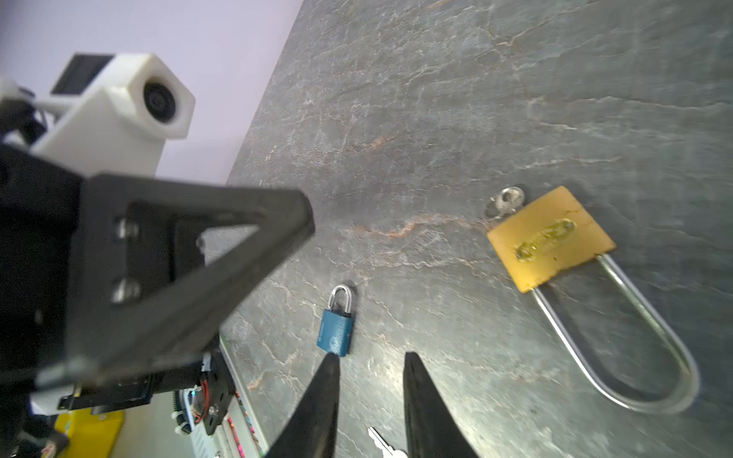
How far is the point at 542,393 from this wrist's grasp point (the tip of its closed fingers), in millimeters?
133

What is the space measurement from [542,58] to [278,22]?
2.021ft

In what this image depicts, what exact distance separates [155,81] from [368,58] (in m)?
0.30

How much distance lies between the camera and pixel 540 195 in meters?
0.19

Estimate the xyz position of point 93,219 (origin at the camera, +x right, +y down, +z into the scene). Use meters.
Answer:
(-0.095, 0.000, 0.088)

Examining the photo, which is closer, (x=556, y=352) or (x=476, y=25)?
(x=556, y=352)

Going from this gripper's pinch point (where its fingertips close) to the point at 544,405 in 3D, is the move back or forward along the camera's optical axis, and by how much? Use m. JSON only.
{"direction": "forward", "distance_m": 0.061}

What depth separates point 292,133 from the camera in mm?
447

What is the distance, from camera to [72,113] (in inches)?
4.26

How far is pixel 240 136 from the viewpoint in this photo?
1.983 ft

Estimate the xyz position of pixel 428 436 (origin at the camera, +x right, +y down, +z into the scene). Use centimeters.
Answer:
(1.3, 4.7, 6.0)

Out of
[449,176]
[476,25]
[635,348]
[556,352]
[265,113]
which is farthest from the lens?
[265,113]

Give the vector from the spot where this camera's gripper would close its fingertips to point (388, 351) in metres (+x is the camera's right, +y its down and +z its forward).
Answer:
(0.016, 0.058, 0.134)

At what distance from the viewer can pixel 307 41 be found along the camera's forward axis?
1.684 ft

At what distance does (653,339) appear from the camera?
0.14m

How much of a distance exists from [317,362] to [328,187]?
0.20m

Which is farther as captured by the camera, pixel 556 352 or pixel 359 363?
pixel 359 363

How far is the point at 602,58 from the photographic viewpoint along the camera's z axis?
0.18 meters

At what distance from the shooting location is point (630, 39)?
0.579ft

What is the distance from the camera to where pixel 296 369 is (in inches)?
11.54

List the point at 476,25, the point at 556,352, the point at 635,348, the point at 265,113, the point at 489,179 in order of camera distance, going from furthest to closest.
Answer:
1. the point at 265,113
2. the point at 476,25
3. the point at 489,179
4. the point at 556,352
5. the point at 635,348

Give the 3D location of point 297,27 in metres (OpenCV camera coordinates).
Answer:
(-0.163, -0.398, 0.566)

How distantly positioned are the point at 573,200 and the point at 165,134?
0.24 metres

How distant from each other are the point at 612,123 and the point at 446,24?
0.20 meters

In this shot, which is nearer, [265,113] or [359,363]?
[359,363]

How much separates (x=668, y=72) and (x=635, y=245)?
0.11 meters

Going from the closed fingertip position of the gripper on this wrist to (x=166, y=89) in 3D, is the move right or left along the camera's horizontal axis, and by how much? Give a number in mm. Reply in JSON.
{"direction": "left", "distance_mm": 108}
